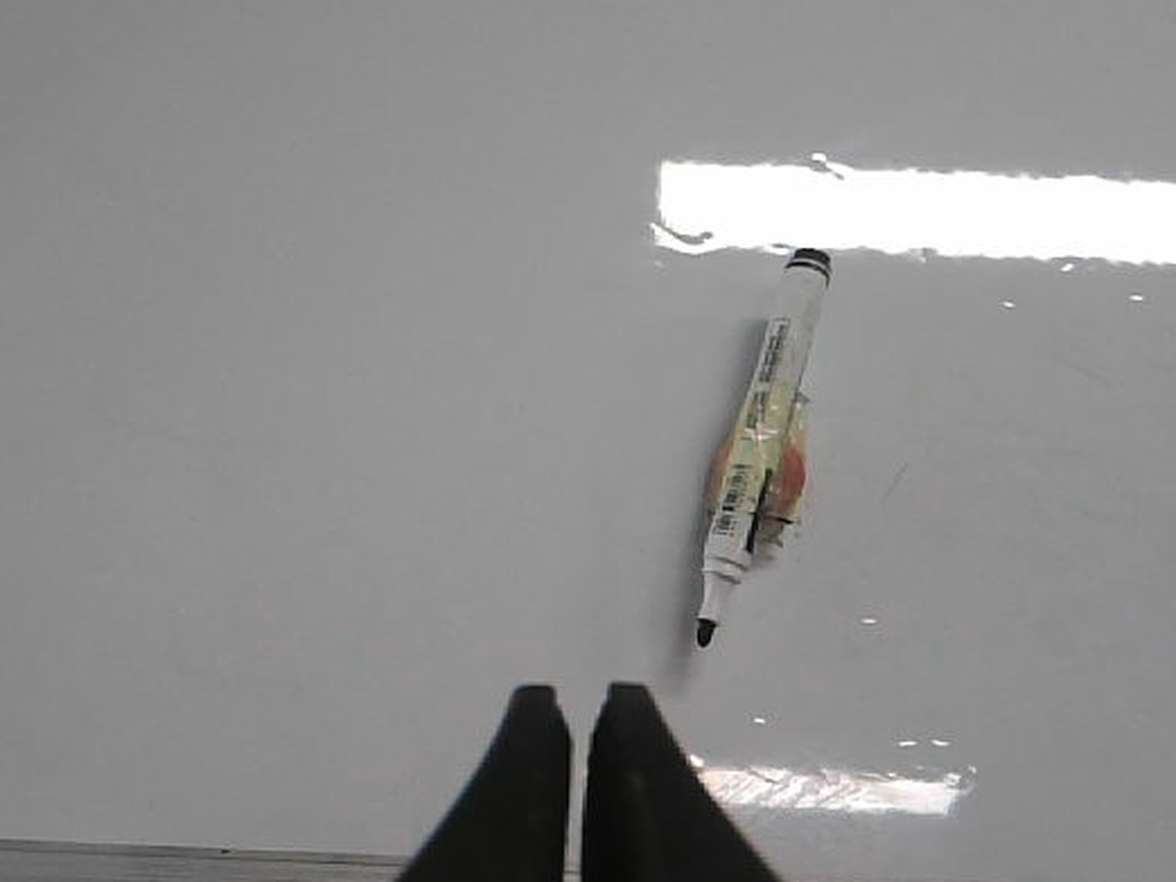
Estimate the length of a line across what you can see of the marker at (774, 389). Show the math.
Actual size ≈ 13.5 cm
Edge pixels: (697, 640), (818, 250)
Size in the image = √((818 − 697)² + (640 − 250)²) = 408 px
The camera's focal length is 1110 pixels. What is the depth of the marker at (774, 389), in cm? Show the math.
Depth = focal length × actual size ÷ size in the image = 1110 × 13.5 ÷ 408 = 36.7 cm
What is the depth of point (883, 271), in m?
0.40
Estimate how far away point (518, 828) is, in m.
0.08
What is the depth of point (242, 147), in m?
0.40
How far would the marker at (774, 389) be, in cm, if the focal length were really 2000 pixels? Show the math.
Depth = focal length × actual size ÷ size in the image = 2000 × 13.5 ÷ 408 = 66.2 cm
